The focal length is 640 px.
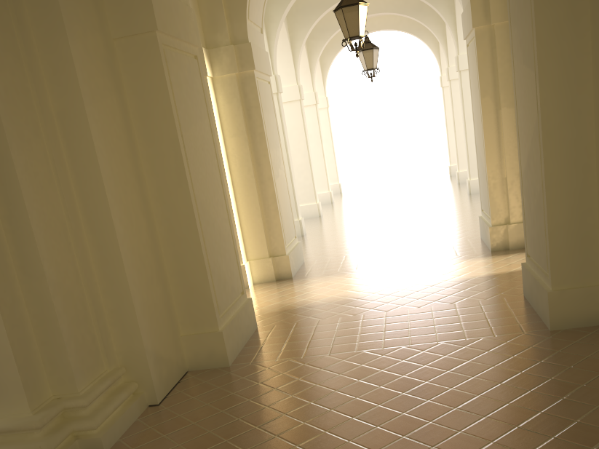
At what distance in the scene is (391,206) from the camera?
20.0 metres

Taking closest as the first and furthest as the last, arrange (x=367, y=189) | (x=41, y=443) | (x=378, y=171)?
1. (x=41, y=443)
2. (x=367, y=189)
3. (x=378, y=171)

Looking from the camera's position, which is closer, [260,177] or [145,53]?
[145,53]

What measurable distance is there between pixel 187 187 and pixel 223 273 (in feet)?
4.04

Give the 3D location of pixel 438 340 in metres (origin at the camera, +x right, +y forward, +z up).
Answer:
(1.51, 6.80, -1.25)

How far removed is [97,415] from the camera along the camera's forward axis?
545 centimetres

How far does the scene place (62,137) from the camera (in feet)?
19.7

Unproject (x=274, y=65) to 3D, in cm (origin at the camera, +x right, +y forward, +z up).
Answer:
(-61, 1628, 381)

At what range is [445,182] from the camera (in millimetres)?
24931

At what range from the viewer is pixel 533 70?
6.44 meters

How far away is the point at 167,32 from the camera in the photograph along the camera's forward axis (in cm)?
699

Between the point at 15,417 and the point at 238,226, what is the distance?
642 centimetres

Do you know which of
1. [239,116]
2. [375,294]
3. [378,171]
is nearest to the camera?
[375,294]

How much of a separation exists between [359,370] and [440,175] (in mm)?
23430

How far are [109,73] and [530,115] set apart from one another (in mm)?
4263

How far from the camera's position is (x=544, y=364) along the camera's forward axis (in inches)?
223

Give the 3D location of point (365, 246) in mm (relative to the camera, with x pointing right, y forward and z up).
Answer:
(1389, 13577, -468)

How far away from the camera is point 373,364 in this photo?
6.38 metres

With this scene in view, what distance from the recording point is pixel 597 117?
613cm

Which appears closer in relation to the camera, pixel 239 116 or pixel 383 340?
pixel 383 340

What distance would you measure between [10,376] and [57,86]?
2564 millimetres

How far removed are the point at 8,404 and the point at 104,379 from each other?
867 millimetres
